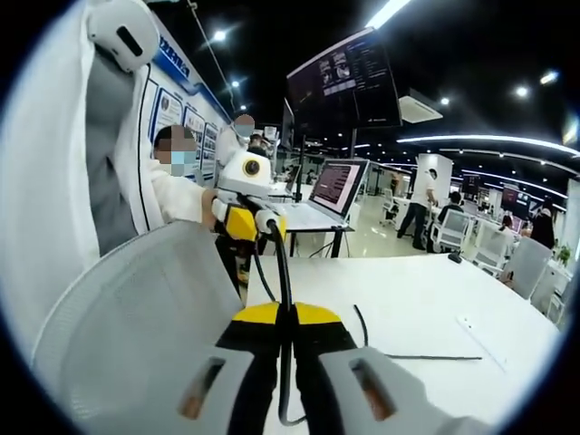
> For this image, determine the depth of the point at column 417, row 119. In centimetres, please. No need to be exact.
264 cm.
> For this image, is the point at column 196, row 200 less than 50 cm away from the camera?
Yes.
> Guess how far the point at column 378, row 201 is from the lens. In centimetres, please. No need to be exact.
490 cm.
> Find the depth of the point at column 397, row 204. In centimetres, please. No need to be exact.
370 cm.
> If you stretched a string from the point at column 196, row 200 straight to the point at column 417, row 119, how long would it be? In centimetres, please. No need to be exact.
390 cm.
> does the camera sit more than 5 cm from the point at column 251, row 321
Yes.
